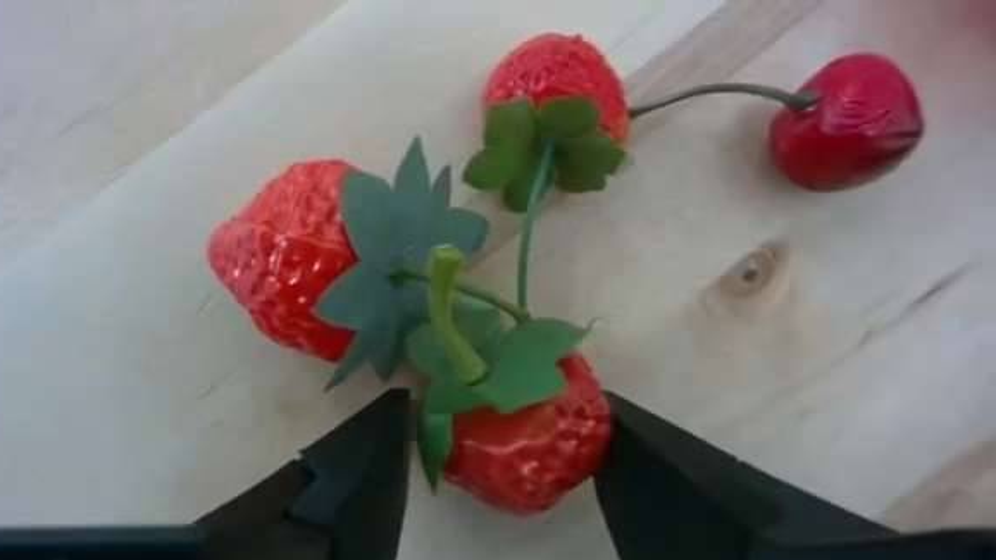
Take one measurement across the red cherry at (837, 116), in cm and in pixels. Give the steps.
True size ≈ 2.1 cm
Edges: (806, 81), (882, 168)
Size in pixels = √((882 − 806)² + (168 − 81)²) = 116 px
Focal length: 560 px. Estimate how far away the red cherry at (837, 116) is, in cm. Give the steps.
Depth = focal length × true size ÷ size in pixels = 560 × 2.1 ÷ 116 = 10.1 cm
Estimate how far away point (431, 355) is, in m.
0.092
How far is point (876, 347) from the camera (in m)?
0.120
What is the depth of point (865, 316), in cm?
11.9
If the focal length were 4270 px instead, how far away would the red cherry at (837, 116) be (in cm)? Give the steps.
Depth = focal length × true size ÷ size in pixels = 4270 × 2.1 ÷ 116 = 77.3 cm
